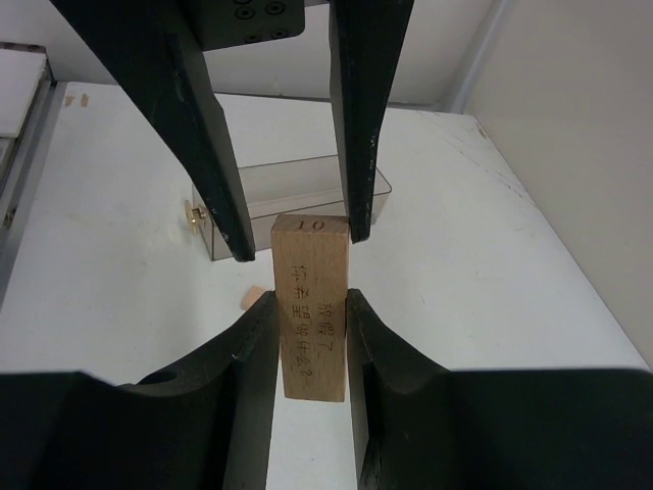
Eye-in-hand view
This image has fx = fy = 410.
(1) What is the Euclidean distance between the spot at pixel [229, 75] and the spot at pixel [325, 95], in centimeters? Format: JSON
Solution: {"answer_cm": 18.9}
(2) Can you estimate how far the spot at pixel [631, 215] is from the spot at pixel [207, 125], in centimeters? Format: JSON
Solution: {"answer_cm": 56.8}
(3) How much distance separates the camera from the spot at pixel [631, 215], in centimeters? Format: JSON
Solution: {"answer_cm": 50.0}
(4) The spot at pixel [136, 263] is how far from the spot at pixel [76, 101], in centimeters? Format: JSON
Solution: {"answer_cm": 29.6}
(5) how far away is the spot at pixel [76, 101] from the camera in this shot
Use centimeters. Format: JSON
Solution: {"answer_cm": 55.0}
(6) Which of the spot at pixel [136, 263] and the spot at pixel [325, 95] is at the front, depth-wise? Format: JSON
Solution: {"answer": "spot at pixel [136, 263]"}
(7) In this picture, how far from the camera is the spot at pixel [252, 277], in centimeters? Format: JSON
Solution: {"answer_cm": 44.0}
